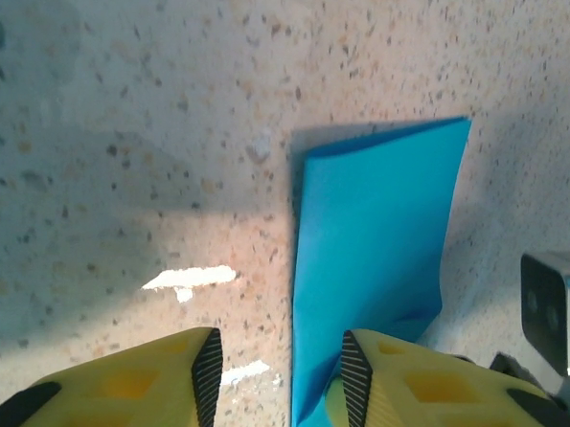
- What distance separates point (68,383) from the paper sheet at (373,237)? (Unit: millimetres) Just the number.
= 117
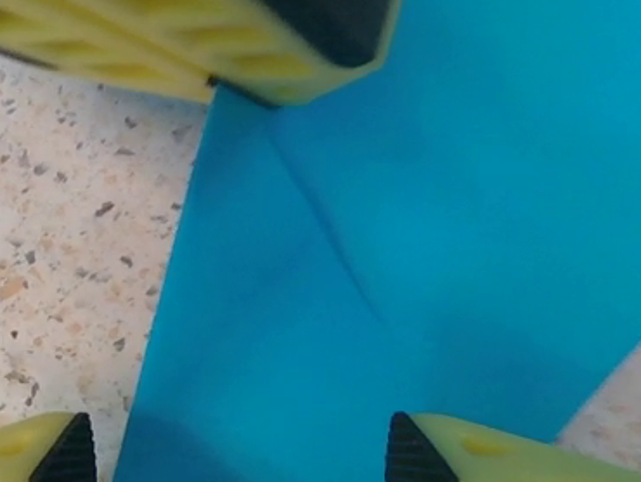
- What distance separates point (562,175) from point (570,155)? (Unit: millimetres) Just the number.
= 6
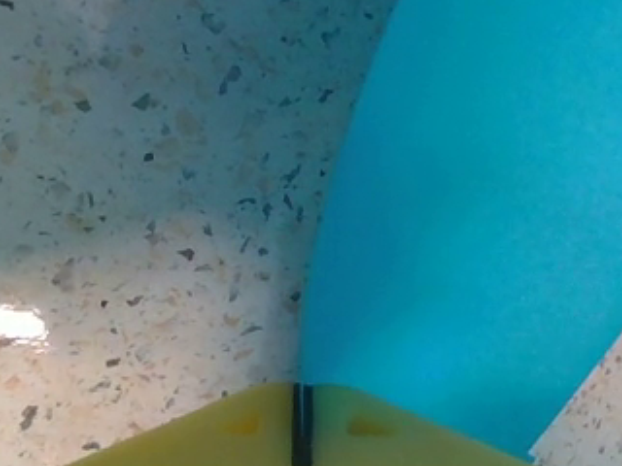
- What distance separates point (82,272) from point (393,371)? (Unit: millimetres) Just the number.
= 64
